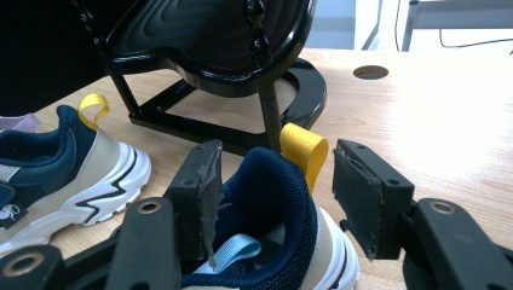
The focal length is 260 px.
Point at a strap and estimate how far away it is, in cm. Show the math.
Position in the image: (305, 146)
Edge pixels: (282, 151), (321, 166)
Apparent size = sqrt((321 - 282)**2 + (166 - 151)**2) = 42 px
Actual size ~ 2.1 cm
Distance from the camera = focal length * actual size / apparent size = 260 * 2.1 / 42 = 13.0 cm
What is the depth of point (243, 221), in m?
0.160
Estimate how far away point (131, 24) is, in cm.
36.1
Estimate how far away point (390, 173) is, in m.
0.075
